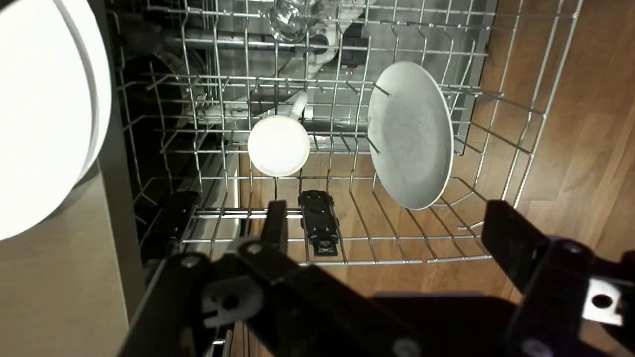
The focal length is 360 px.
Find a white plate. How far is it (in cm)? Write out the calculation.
Pixel: (411, 135)
Endpoints: (399, 62), (421, 208)
Size in the image = √((421 − 399)² + (208 − 62)²) = 148 px
True size ≈ 19.6 cm
Depth = focal length × true size / size in the image = 360 × 19.6 / 148 = 47.7 cm
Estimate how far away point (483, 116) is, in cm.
124.3
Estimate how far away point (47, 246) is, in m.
0.258
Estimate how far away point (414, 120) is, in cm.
47.9
